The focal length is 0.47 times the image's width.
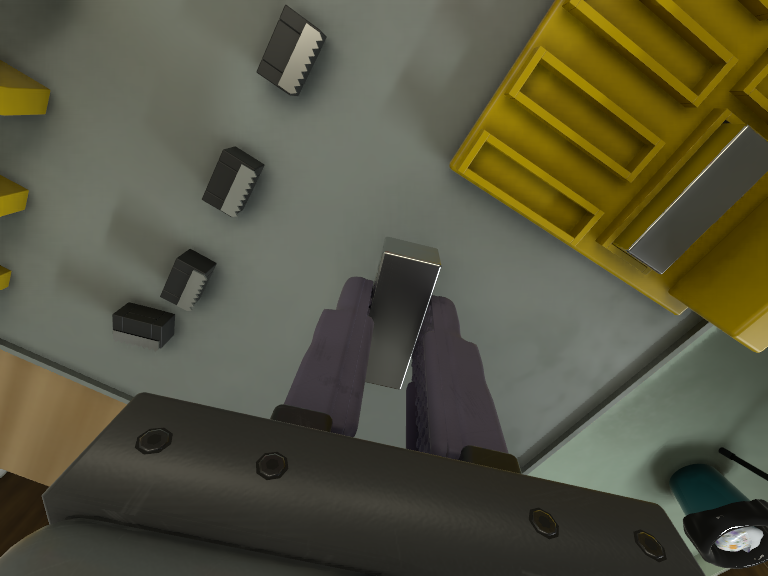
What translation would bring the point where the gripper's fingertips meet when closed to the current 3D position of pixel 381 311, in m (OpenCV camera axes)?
(-0.005, -0.003, -0.010)

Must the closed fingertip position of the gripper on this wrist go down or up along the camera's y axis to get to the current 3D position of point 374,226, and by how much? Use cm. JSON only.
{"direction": "up", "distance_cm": 4.3}

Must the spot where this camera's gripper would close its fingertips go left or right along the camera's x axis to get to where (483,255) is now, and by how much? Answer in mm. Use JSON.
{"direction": "right", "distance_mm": 47}

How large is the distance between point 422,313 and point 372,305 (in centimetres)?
1.9

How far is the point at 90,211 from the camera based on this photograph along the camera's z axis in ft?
0.618

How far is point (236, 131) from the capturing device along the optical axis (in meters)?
0.170

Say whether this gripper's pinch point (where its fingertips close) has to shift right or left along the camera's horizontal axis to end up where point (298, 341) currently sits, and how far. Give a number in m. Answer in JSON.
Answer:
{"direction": "left", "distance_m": 0.054}

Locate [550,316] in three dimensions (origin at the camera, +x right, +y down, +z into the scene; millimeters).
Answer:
(93, 16, 208)

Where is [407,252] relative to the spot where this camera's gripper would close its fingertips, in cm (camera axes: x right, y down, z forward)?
(0.5, -2.5, -1.6)

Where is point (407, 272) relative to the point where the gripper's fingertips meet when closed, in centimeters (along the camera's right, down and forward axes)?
(0.5, -1.7, -1.8)

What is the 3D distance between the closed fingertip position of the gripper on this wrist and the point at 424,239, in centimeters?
5.5

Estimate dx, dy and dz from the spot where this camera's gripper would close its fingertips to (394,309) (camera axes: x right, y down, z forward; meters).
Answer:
(0.000, -0.003, -0.011)

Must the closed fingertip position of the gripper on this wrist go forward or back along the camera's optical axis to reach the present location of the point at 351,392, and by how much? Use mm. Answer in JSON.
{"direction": "back", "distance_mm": 64}

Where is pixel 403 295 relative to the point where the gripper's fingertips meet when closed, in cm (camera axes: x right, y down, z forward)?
(0.3, -0.9, -1.3)

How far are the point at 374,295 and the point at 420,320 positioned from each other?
20 mm

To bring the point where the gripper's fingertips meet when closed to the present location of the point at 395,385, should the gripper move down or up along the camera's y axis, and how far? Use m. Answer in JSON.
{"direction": "down", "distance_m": 0.030}

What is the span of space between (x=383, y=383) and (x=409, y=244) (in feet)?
0.196

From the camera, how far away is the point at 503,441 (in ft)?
0.281

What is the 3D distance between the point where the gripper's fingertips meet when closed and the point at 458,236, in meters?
0.062

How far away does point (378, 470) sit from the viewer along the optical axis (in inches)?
2.37
